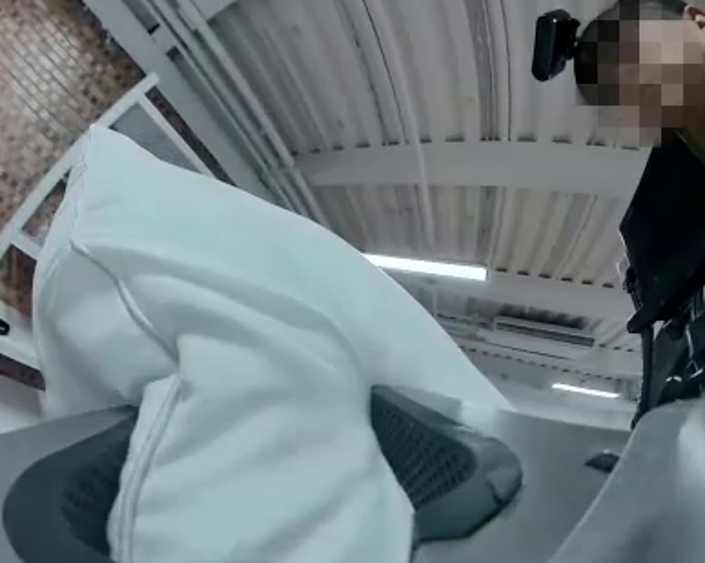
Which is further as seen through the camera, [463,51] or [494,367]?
[494,367]

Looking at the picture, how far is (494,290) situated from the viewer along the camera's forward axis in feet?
10.588

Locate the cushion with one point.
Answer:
[243,450]

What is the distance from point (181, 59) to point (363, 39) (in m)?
1.408

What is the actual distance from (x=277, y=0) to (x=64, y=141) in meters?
1.681

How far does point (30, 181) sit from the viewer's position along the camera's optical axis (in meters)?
0.810

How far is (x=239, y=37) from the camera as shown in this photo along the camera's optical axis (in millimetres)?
1517

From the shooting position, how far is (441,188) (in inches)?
98.22

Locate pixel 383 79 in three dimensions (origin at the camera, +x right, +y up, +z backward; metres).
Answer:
(0.289, 1.418, -1.704)

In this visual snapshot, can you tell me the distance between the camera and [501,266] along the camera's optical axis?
3.235 metres

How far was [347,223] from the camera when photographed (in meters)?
3.504

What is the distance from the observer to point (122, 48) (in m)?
1.048

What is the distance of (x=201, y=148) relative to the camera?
73.60 inches

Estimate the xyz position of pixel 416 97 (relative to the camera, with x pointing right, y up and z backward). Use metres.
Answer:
(0.516, 1.291, -1.767)

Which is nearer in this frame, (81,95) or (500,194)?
(81,95)

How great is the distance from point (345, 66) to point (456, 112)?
85.7cm

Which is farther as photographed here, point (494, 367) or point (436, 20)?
point (494, 367)

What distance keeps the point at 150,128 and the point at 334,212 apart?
8.022ft
